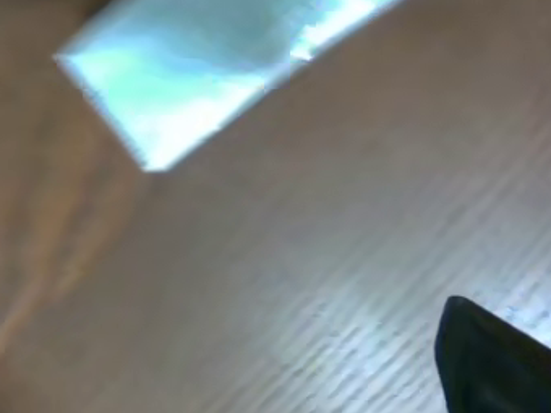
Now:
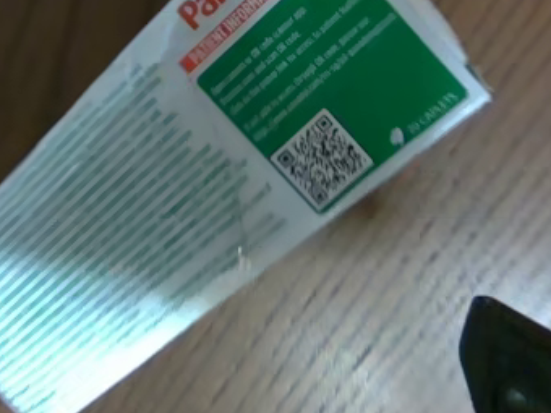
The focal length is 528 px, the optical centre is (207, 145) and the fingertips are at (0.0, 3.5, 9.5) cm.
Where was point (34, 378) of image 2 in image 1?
[147, 117]
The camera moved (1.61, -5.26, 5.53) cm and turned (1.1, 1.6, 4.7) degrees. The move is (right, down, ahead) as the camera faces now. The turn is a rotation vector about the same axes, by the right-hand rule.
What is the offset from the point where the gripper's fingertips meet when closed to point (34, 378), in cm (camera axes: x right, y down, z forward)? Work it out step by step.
Match in image 1: (147, 117)
Lens distortion: small
With the camera's turn undone = (147, 117) rotated by (-1.1, -1.6, -4.7) degrees = (130, 133)
Disparity in y = 133 − 378 = -245 px
Pixels from centre = 133 − 145 = -12 px
Depth = (focal length × move down − pixels from centre × move ahead) / disparity = (528 × (-5.26) − (-12) × 5.53) / (-245) = (-2777.28 − (-66.36)) / (-245) = -2710.92 / (-245) = 11.1 cm
Right of the camera = (x − centre x) × depth / focal length = (34 − 207) × 11.1 / 528 = -3.6 cm
Down from the camera = (y − centre y) × depth / focal length = (378 − 145) × 11.1 / 528 = 4.9 cm
Offset = (right, down, depth) − fingertips = (-3.6, 4.9, 11.1) − (0.0, 3.5, 9.5) = (-3.6, 1.4, 1.6) cm
Between the fingers? no
